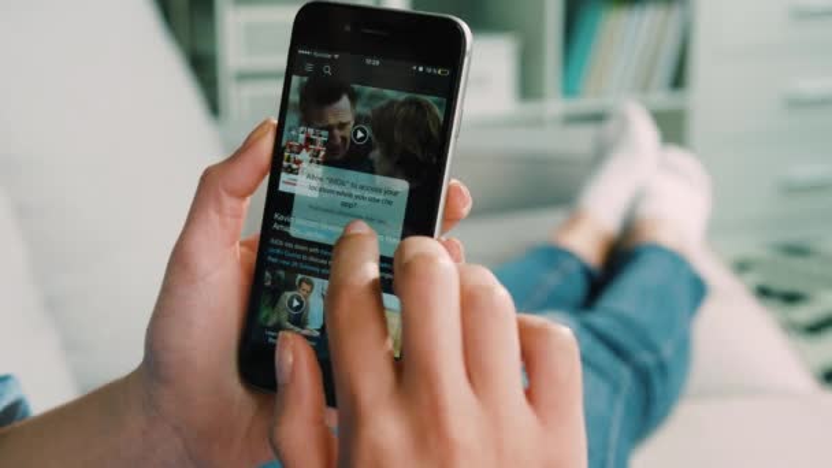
the phone screen actual length: 11.3cm
true width of the phone screen: 6.3cm
depth to the phone screen: 50.7cm
